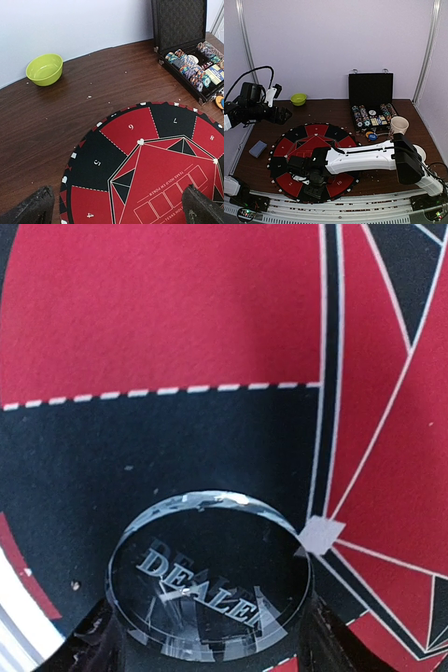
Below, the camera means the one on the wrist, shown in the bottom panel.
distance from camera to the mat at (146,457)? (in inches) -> Somewhere near 3.2 inches.
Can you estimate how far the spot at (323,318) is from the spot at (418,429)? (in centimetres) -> My estimate is 4.4 centimetres.
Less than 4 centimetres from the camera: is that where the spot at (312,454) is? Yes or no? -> No
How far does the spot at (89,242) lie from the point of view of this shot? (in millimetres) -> It's 65 millimetres away.
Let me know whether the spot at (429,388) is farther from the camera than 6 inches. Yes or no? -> No
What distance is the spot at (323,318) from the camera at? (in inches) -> Somewhere near 2.9 inches.
